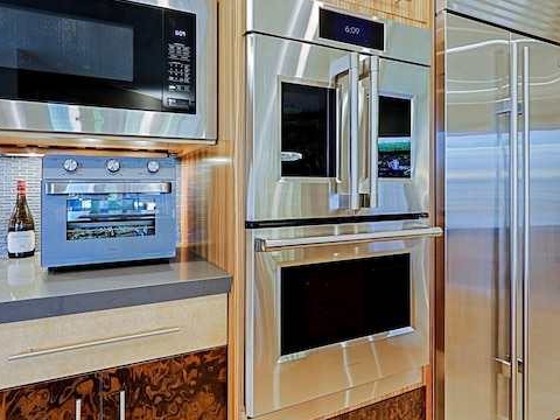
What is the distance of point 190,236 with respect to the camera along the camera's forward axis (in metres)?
1.70

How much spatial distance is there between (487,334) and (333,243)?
919 mm

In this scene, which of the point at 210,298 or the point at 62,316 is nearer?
the point at 62,316

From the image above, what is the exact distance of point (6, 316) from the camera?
98 centimetres

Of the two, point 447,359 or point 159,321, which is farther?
point 447,359

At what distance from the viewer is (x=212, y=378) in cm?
124

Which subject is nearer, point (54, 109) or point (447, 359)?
point (54, 109)

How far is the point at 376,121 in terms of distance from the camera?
1365 millimetres

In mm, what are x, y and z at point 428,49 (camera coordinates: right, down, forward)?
(559, -607, 1561)

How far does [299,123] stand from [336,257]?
1.48ft

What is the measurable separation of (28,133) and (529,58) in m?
1.95

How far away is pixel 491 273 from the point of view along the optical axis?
1.77 meters

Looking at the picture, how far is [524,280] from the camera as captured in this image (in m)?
1.84

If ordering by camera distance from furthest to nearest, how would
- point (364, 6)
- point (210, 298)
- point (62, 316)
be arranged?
point (364, 6) > point (210, 298) > point (62, 316)

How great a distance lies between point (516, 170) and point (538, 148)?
7.5 inches

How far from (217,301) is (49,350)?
46cm

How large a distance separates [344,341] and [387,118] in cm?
79

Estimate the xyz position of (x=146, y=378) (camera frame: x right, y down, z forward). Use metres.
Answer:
(-0.37, 0.46, 1.14)

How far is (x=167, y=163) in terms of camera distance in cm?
139

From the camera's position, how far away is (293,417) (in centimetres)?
135

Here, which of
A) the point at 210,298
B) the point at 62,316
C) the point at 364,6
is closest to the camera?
the point at 62,316

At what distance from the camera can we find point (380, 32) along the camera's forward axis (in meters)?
1.43

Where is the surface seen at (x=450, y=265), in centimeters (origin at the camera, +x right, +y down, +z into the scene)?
(67, 22, 166)
